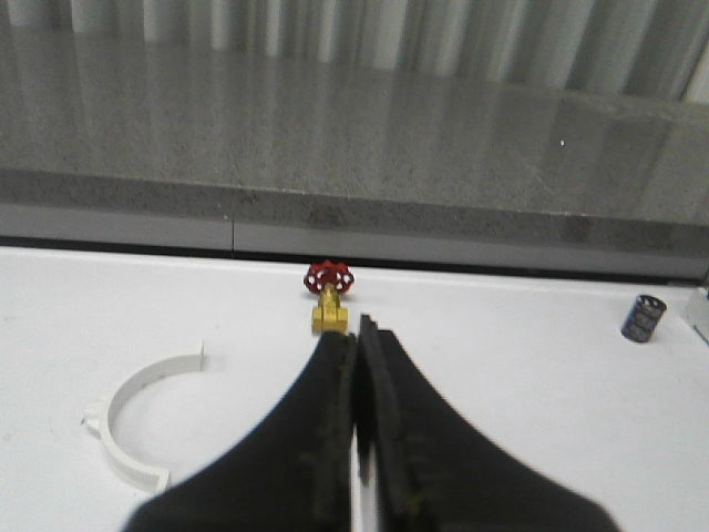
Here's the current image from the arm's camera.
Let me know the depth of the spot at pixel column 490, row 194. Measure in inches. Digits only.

24.1

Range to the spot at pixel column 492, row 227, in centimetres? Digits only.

60.6

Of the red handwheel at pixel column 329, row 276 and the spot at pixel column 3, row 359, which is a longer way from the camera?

red handwheel at pixel column 329, row 276

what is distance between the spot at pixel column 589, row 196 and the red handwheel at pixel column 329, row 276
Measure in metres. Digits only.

0.321

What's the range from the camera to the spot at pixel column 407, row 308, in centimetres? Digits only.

57.8

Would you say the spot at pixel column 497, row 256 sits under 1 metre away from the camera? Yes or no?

Yes.

